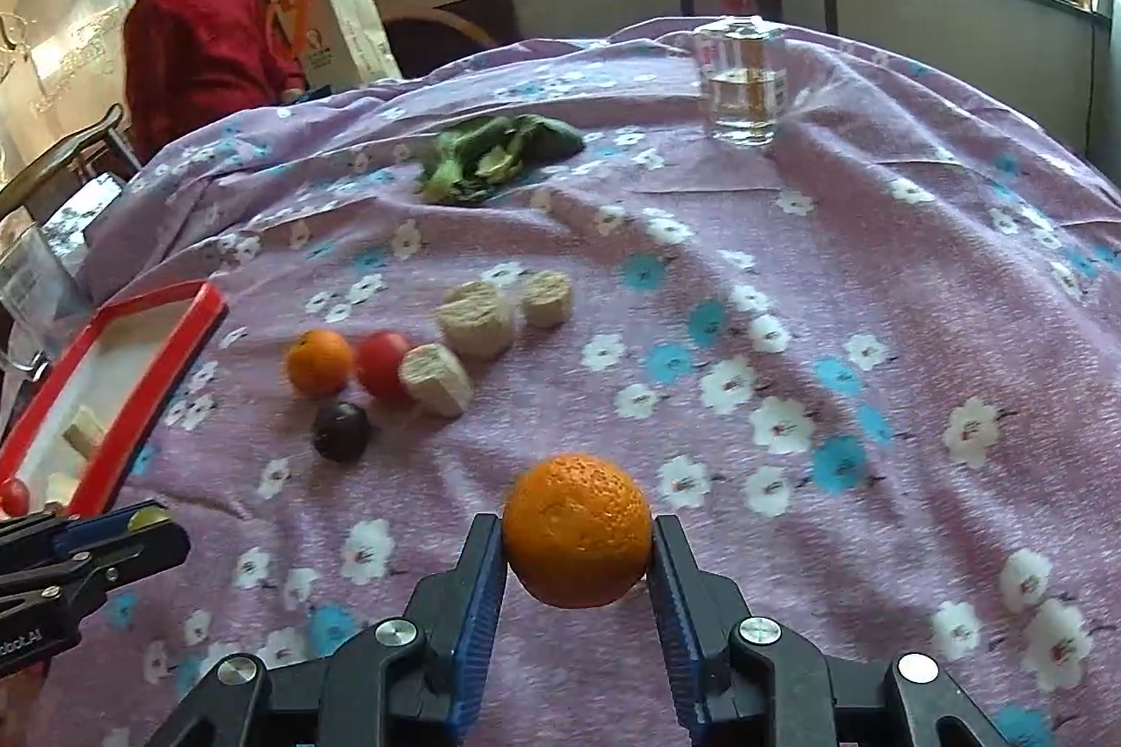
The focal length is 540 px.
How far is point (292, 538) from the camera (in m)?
0.202
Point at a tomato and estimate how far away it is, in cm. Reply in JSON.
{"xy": [380, 354], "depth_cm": 23.1}
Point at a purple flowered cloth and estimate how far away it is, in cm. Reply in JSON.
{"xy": [927, 390], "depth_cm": 18.0}
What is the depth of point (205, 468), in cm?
24.2
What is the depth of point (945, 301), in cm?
18.9
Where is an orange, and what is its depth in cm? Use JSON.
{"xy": [575, 513], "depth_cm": 10.9}
